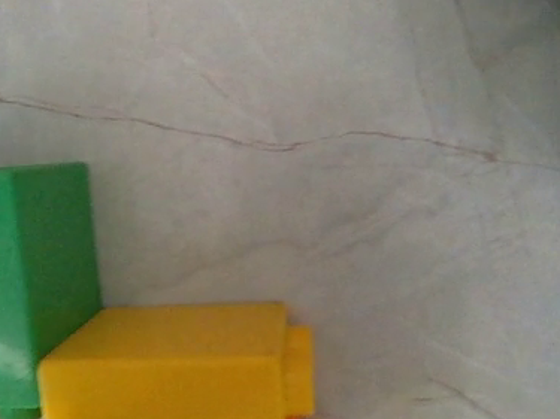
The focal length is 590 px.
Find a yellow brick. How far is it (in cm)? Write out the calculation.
Position in the image: (172, 383)
Endpoints: (39, 383), (312, 377)
Apparent size = √((312 − 39)² + (383 − 377)²) = 273 px
Real size ≈ 4.3 cm
Depth = focal length × real size / apparent size = 590 × 4.3 / 273 = 9.3 cm
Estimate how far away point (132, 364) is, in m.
0.089
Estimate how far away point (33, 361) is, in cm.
9.2
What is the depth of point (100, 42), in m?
0.113
